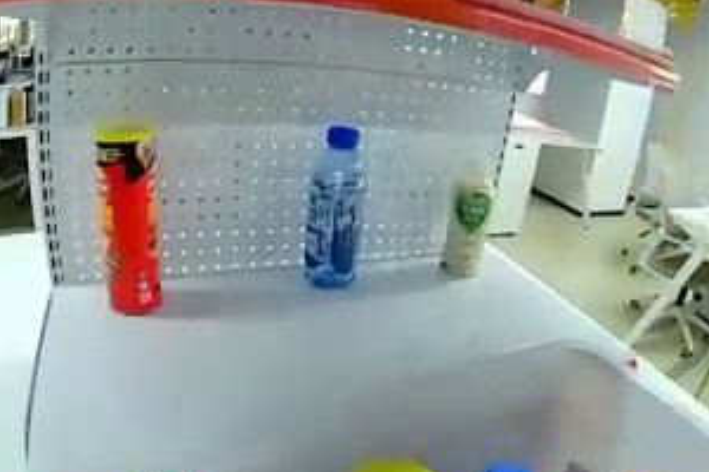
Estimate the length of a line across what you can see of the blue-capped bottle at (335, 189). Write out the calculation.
Physical size ≈ 20.9 cm
Edge pixels: (329, 287), (340, 125)
Size in pixels = sqrt((340 - 329)^2 + (287 - 125)^2) = 162 px
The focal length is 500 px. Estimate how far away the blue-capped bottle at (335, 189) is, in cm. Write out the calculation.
Depth = focal length * physical size / size in pixels = 500 * 20.9 / 162 = 64.5 cm
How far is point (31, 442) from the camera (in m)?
0.321
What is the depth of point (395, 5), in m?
0.330
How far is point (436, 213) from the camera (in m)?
0.798
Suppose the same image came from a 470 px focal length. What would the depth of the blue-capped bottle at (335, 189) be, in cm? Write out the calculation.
Depth = focal length * physical size / size in pixels = 470 * 20.9 / 162 = 60.6 cm
